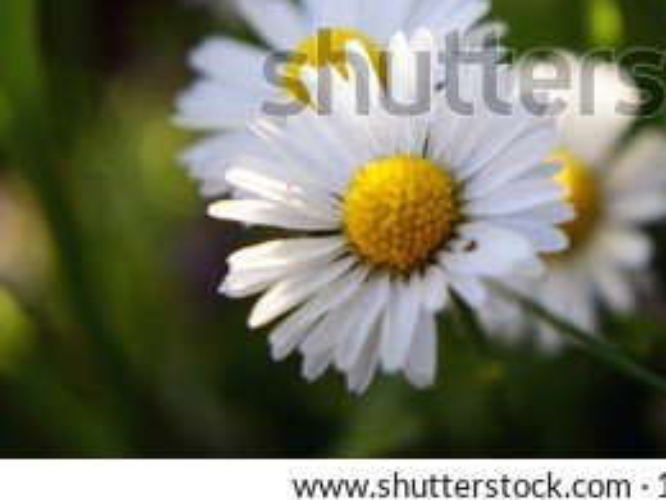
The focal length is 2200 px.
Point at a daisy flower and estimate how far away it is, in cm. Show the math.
Location: (390, 214)
Edges: (252, 326), (523, 103)
Apparent size = √((523 - 252)² + (326 - 103)²) = 351 px
Actual size ≈ 2.2 cm
Distance from the camera = focal length · actual size / apparent size = 2200 · 2.2 / 351 = 13.8 cm
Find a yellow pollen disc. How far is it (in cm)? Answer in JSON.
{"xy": [400, 211], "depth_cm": 13.4}
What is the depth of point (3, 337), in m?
0.186
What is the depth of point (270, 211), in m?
0.133
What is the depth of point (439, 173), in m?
0.137
